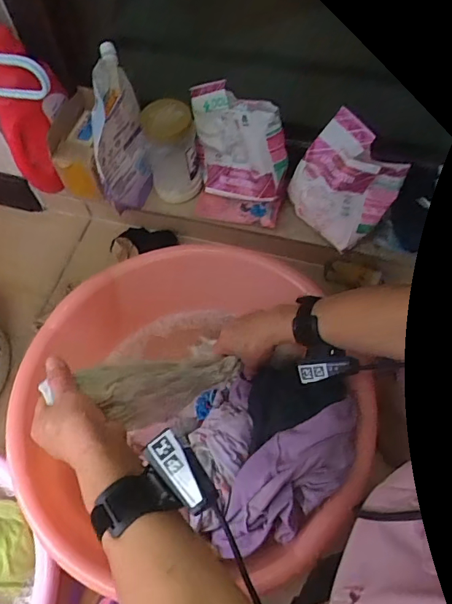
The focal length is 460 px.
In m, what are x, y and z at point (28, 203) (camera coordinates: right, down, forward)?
(-0.444, -0.222, 1.043)

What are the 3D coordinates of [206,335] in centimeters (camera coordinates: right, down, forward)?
(-3.4, 6.0, 82.7)

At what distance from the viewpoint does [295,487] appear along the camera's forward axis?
559 mm

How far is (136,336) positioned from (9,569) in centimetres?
37.8

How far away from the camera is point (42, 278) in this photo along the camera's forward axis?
1008 mm

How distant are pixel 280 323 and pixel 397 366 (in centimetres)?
14.8

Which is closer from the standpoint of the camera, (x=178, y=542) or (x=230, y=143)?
(x=178, y=542)

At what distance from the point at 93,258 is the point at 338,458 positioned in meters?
0.683

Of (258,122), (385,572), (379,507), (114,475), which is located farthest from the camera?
(258,122)

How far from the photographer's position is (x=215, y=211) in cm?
93.5

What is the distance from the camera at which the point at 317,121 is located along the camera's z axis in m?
0.938

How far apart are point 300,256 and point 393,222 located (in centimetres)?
19.1

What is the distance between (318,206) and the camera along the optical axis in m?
0.844

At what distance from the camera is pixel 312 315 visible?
0.550m

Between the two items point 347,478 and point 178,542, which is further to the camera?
point 347,478

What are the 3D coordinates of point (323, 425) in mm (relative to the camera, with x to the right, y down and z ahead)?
(120, 153, 573)

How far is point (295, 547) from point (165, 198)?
0.659 metres

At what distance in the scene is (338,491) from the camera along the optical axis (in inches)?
21.70

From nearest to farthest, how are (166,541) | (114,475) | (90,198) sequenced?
(166,541) → (114,475) → (90,198)

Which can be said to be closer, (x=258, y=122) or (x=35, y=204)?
(x=258, y=122)

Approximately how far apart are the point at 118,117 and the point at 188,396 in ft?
1.688

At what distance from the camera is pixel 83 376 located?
480mm

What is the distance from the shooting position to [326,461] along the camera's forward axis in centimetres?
56.3
